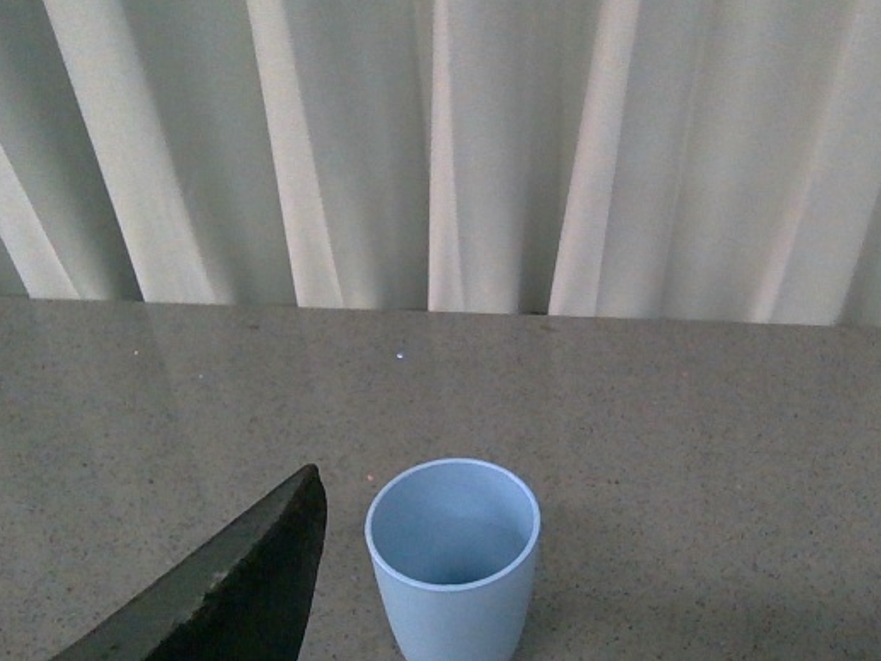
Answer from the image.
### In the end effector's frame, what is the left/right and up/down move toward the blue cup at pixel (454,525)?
Left: 5.2 centimeters, down: 18.9 centimeters.

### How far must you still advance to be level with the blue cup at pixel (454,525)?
Approximately 18.1 centimeters.

